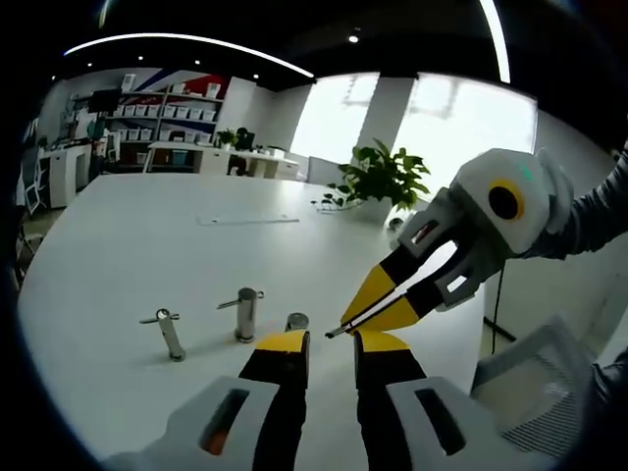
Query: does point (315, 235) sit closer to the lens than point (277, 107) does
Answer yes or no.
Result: Yes.
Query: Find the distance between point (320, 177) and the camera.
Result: Around 177 cm.
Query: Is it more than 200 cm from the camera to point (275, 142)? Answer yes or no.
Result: Yes.
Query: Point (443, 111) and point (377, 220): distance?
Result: Best guess: 236 cm.
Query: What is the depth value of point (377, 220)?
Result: Close to 93 cm.
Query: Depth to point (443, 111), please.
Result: It's 204 cm away.
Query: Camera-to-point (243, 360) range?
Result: I'd estimate 18 cm.
